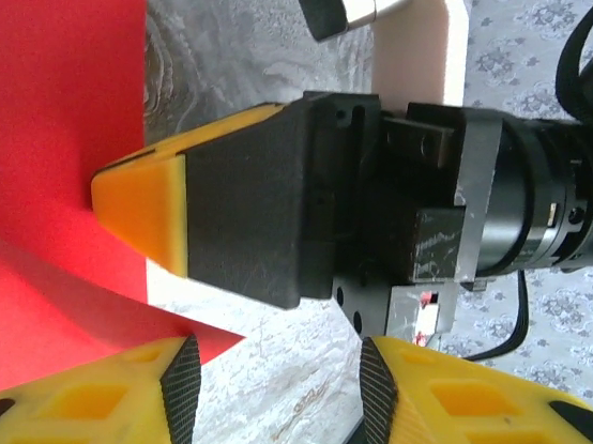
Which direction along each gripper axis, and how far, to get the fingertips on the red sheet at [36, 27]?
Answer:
left: 0.067m / up: 0.066m / forward: 0.054m
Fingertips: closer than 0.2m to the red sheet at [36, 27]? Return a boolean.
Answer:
true
